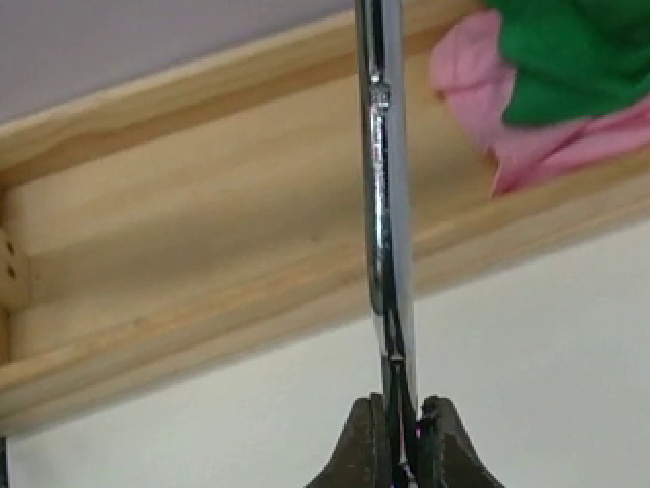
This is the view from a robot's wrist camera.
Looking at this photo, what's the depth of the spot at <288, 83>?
659 mm or so.

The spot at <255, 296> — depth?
Around 496 mm.

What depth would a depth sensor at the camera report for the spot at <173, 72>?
I'd say 646 mm.

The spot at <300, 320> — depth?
That's 519 mm.

